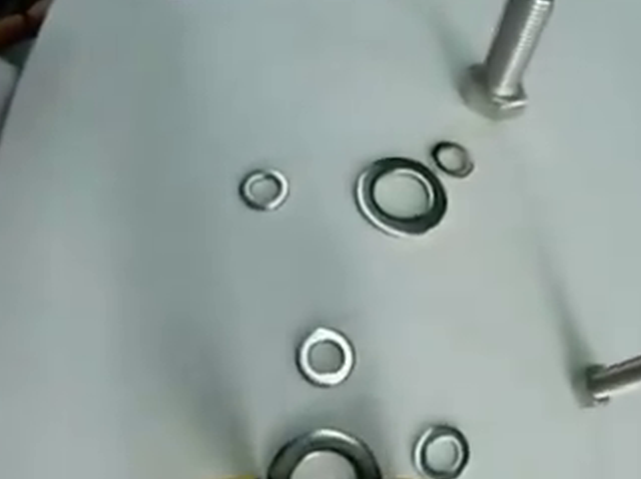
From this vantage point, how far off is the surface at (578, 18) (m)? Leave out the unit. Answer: 0.241
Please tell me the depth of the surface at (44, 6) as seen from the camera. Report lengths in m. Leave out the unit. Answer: 0.537
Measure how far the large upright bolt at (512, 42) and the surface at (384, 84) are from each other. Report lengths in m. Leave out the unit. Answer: 0.062
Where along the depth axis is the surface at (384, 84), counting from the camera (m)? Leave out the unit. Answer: 0.187
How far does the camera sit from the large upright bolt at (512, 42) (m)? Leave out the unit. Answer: 0.151
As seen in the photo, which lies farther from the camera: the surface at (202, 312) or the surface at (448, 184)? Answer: surface at (448, 184)
